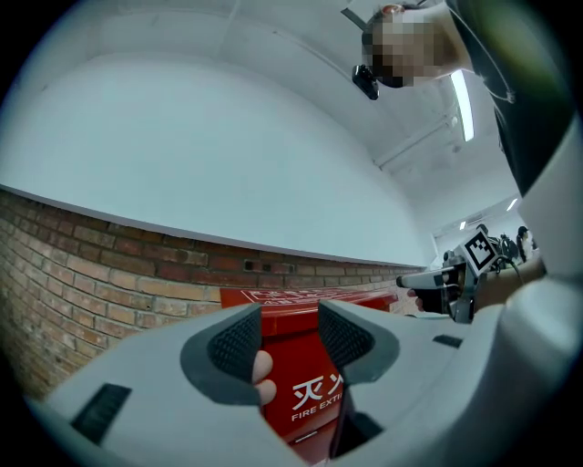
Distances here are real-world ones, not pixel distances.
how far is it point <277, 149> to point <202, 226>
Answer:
517 mm
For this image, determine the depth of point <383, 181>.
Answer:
1501 mm
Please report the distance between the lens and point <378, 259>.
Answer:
830 mm
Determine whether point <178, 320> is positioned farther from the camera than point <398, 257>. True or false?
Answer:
False
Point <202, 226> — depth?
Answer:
354 mm
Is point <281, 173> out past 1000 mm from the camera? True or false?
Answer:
False
